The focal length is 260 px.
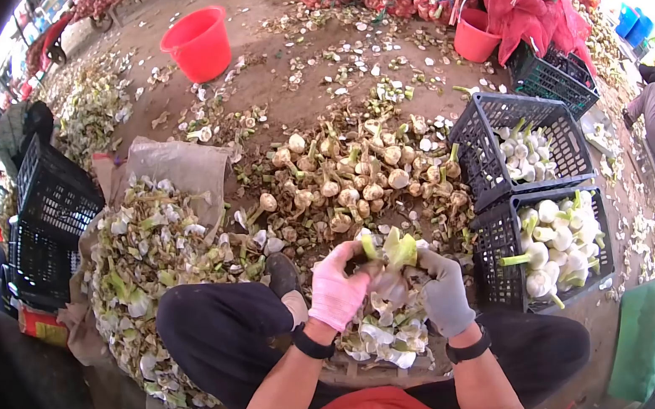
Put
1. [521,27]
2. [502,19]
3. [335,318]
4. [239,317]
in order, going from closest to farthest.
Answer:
[335,318]
[239,317]
[521,27]
[502,19]

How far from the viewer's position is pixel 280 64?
3.181ft

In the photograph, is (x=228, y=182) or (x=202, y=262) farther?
(x=228, y=182)

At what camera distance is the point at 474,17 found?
0.791m

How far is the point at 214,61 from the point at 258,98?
275 millimetres

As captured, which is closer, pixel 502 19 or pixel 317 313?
pixel 317 313

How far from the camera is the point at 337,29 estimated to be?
102.8 cm

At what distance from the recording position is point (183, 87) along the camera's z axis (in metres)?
0.992

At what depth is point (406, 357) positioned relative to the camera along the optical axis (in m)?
0.569

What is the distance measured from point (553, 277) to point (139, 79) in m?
1.940

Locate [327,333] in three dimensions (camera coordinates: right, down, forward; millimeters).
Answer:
(-5, 164, 298)

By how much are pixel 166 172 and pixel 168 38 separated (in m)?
0.592

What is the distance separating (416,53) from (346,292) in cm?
106.6

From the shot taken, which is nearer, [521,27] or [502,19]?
[521,27]

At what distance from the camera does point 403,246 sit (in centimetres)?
32.4

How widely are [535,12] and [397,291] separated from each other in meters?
1.208

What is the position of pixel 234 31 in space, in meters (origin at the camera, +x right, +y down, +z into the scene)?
(-0.534, -0.898, 1.088)

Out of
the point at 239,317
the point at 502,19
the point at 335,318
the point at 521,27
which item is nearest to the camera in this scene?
the point at 335,318

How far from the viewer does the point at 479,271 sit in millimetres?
655

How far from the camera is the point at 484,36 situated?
0.805 meters

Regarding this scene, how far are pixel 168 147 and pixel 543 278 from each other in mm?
1180

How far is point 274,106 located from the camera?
889 mm

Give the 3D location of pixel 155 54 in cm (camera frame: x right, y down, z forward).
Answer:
(-110.5, -86.4, 111.5)
